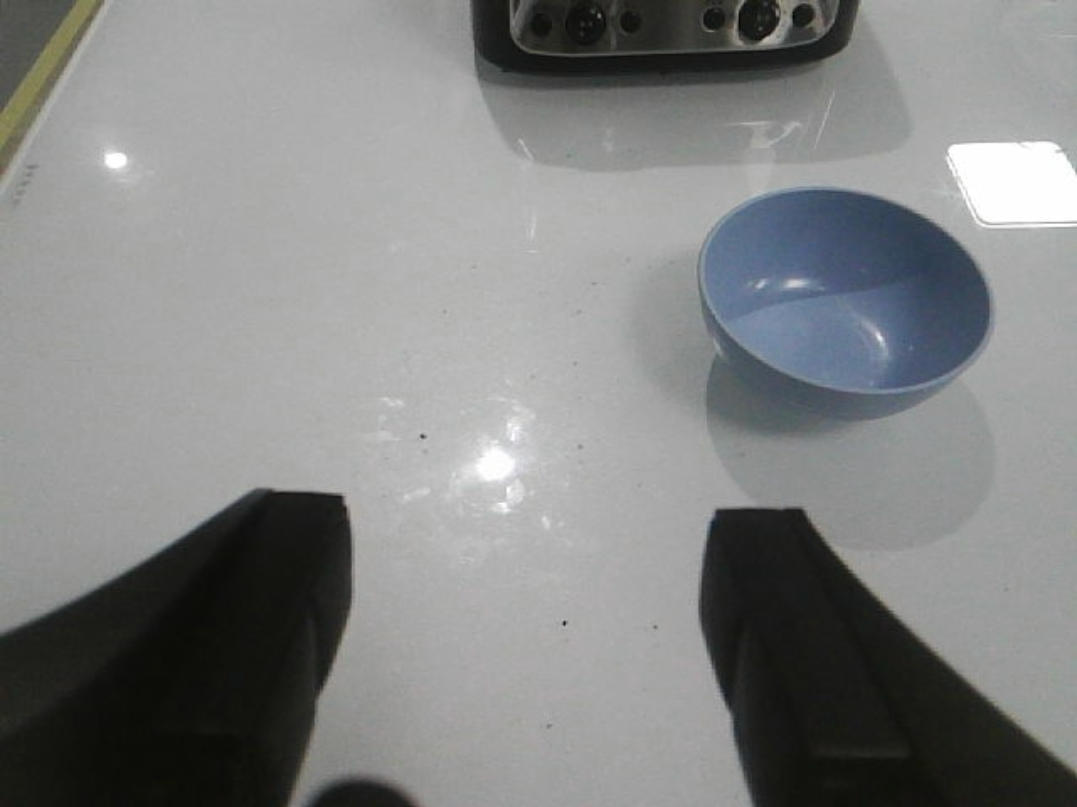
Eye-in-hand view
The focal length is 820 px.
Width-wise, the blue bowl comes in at 0.131m.
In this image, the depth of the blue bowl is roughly 0.446m.
